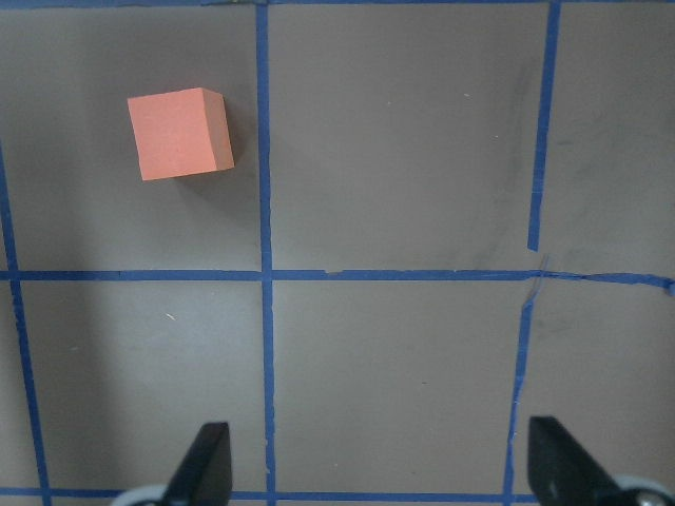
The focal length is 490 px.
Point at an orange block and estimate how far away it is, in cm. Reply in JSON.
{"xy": [181, 134], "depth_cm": 37.0}
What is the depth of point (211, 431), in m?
0.139
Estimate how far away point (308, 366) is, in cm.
47.5
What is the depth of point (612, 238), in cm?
44.3
